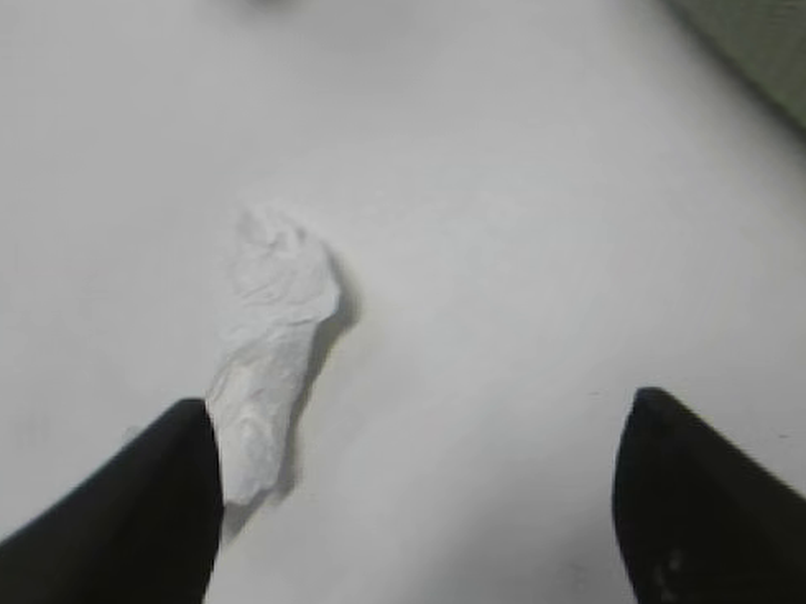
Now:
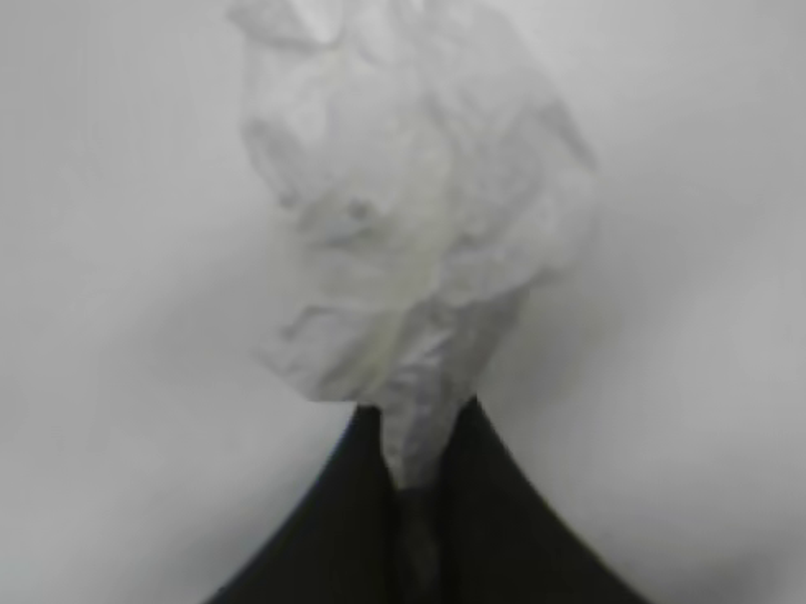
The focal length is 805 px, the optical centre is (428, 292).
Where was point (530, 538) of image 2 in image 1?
on the gripper
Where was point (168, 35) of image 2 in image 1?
[151, 236]
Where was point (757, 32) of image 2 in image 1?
[406, 204]
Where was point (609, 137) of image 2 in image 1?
[347, 258]
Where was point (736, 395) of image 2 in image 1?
[433, 382]
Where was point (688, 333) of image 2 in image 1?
[404, 351]
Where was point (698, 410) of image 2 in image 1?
[416, 392]
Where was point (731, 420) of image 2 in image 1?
[433, 395]
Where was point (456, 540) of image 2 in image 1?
on the gripper
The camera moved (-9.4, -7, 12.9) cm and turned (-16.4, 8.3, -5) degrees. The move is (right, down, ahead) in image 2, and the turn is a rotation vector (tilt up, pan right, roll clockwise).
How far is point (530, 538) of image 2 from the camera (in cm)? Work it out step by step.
In image 1: it moves with the camera, so can't triangulate
Estimated depth ≈ 8.0 cm
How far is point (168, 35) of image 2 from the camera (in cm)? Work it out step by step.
In image 1: (151, 236)
Lens distortion: small
Without the rotation = (151, 236) rotated by (16.4, -8.3, 5) degrees = (4, -53)
Parallax in x = 4 - 168 = -164 px
Pixels from centre = 4 - 428 = -424 px
Depth = (focal length · move right - pixels from centre · move ahead) / parallax = (805 · (-9.4) - (-424) · 12.9) / (-164) = (-7567 - (-5469.6)) / (-164) = -2097.4 / (-164) = 12.8 cm
